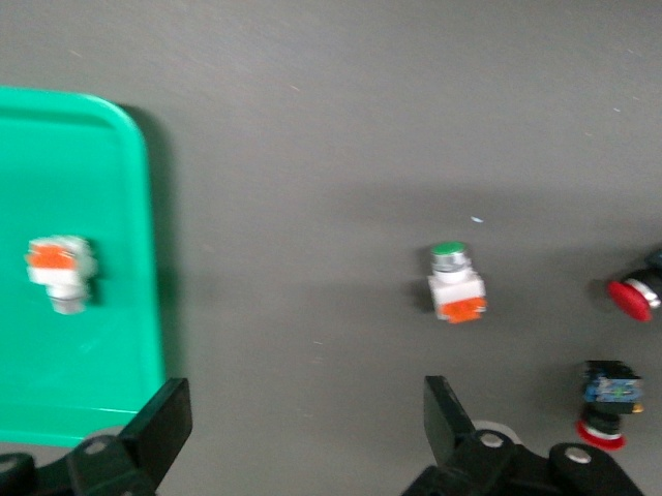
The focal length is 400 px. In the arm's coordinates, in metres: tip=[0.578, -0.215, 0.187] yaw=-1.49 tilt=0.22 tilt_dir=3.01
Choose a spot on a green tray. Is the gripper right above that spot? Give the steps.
Green tray: at (134, 258)
Going straight down, the gripper lands at: (332, 257)
Offset right in the image ≈ -0.158 m
Offset up in the image ≈ 0.011 m
Image right, in the arm's axes = (cos(yaw), sin(yaw)) = (cos(-1.49), sin(-1.49)) = (0.081, -0.997)
Image up, in the arm's axes = (-sin(yaw), cos(yaw)) = (0.997, 0.081)
Move = offset right × image right + offset up × image up = -0.158 × (0.081, -0.997) + 0.011 × (0.997, 0.081) = (-0.002, 0.158) m
Target = tip + move = (0.578, -0.215) + (-0.002, 0.158) = (0.576, -0.057) m
Length of the move = √((-0.002)² + 0.158²) = 0.158 m
Lined up (within 0.02 m)? 0.158 ≥ 0.02, so no
